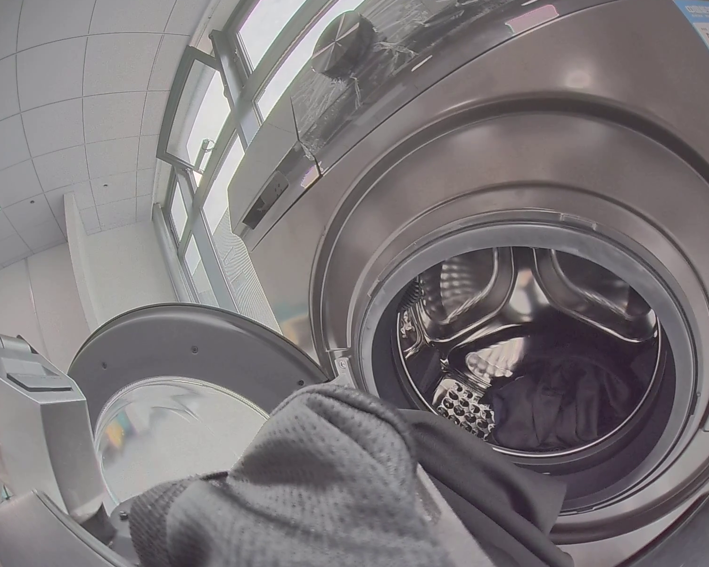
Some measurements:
Question: Which object has the greater depth, the spot at pixel (539, 270) or the spot at pixel (369, 128)?
Answer: The spot at pixel (539, 270) sits farther back.

Question: I need to know: is the spot at pixel (179, 188) nearer the camera than the spot at pixel (224, 240) is?
Answer: No.

Question: How far away does the spot at pixel (185, 369) sit from the point where this was shot? A rough figure will do.
Answer: Estimated at 239 mm.

Question: how far away is the spot at pixel (149, 381) from the camera in this shot
A rough figure will do.
Answer: It's 227 mm away.

